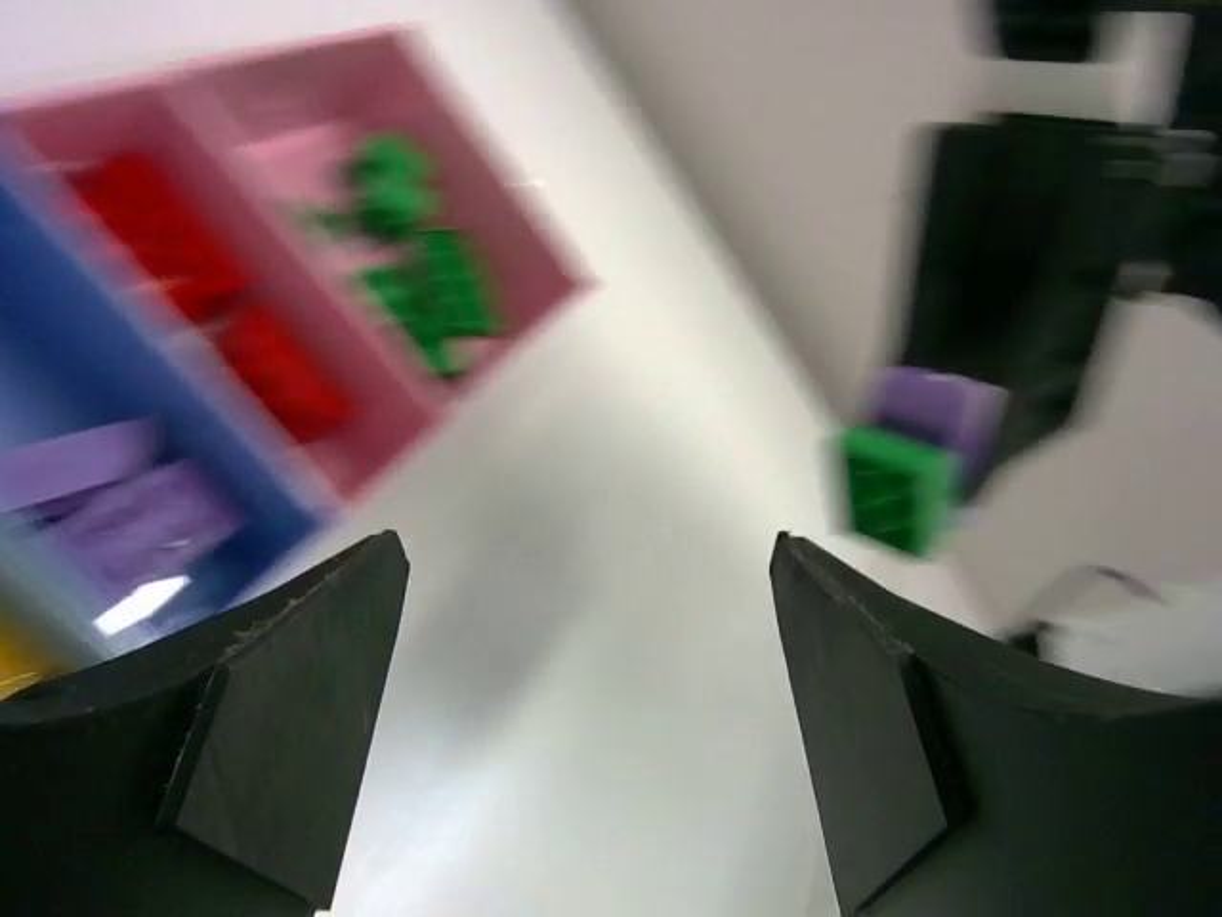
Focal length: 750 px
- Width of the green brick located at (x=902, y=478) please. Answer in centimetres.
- approximately 3.2 cm
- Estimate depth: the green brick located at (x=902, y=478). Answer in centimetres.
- approximately 22.3 cm
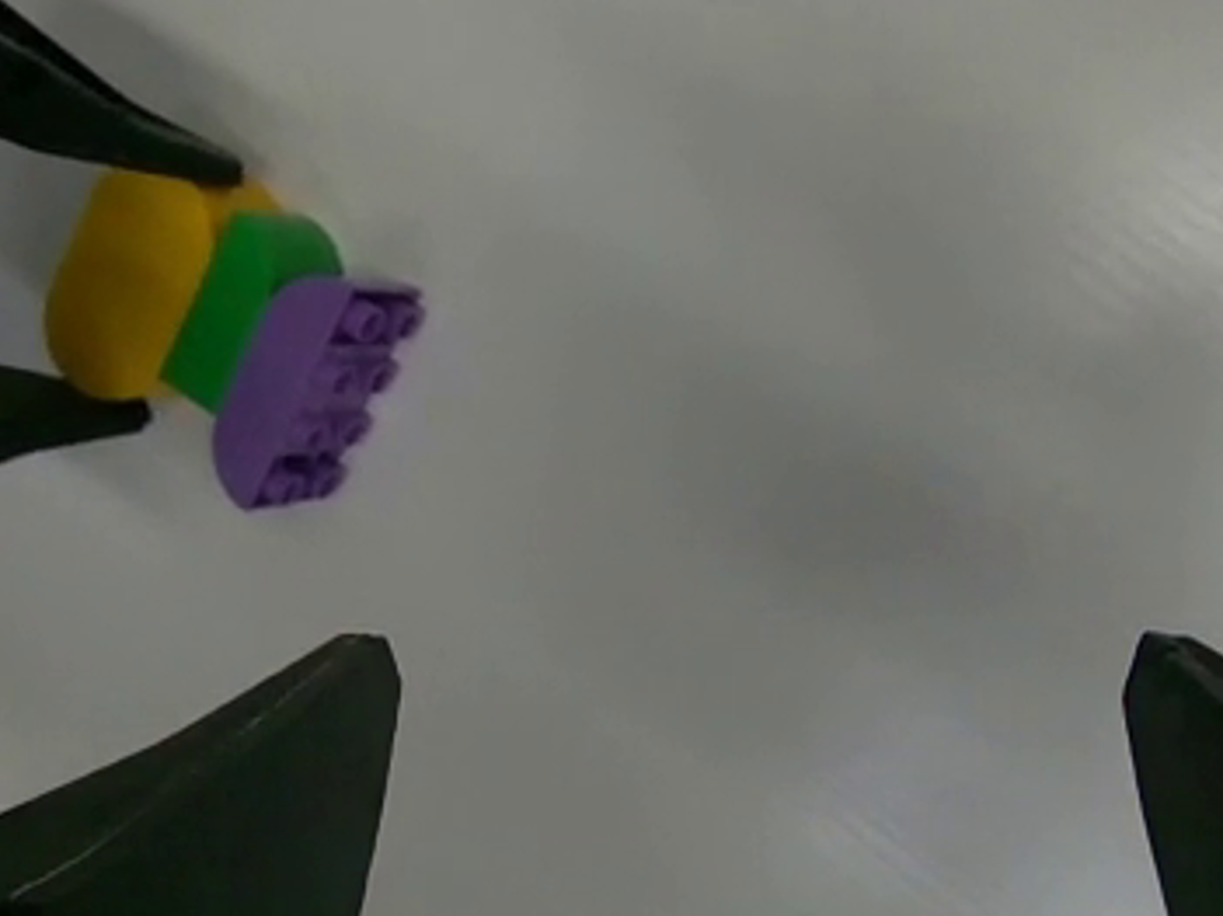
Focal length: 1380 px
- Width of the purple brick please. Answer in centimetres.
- approximately 3.6 cm
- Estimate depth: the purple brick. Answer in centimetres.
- approximately 33.2 cm
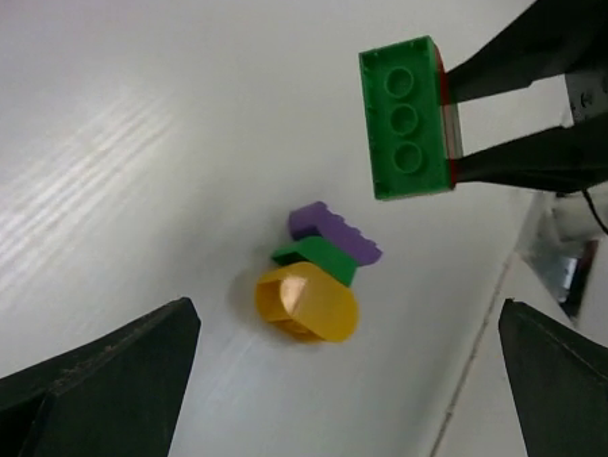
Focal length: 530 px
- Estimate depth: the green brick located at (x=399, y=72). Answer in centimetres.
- approximately 21.6 cm
